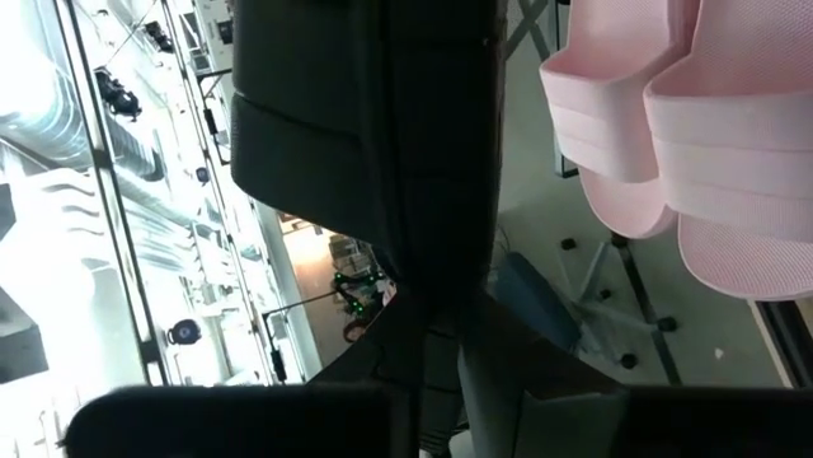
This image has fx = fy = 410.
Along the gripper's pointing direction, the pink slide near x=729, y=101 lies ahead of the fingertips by 8.0 cm.
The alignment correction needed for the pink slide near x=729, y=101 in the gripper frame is 12.1 cm to the right and 4.9 cm up.
